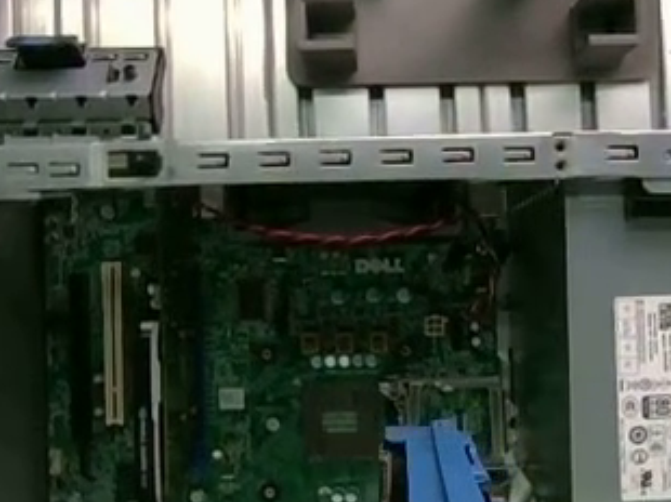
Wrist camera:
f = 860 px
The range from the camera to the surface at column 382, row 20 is 19 in.
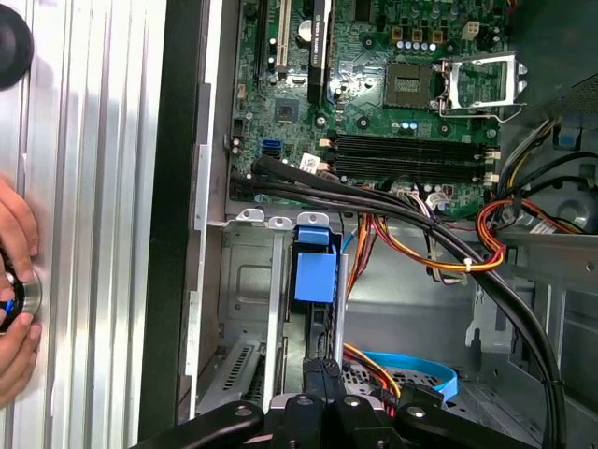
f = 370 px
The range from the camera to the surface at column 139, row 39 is 14 in.
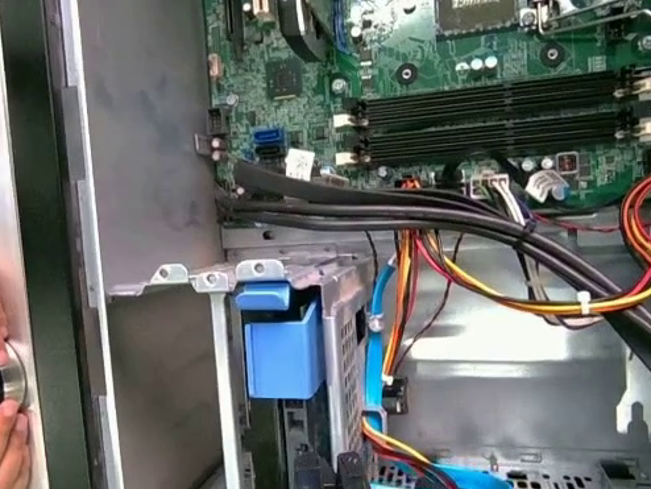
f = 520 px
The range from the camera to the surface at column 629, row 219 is 10 in.
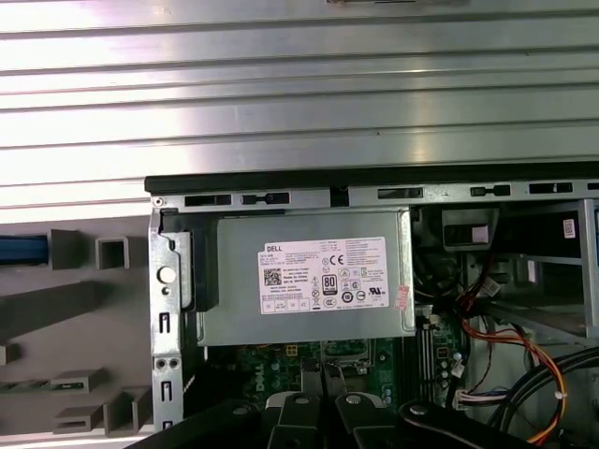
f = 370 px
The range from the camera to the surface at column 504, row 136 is 15 in.
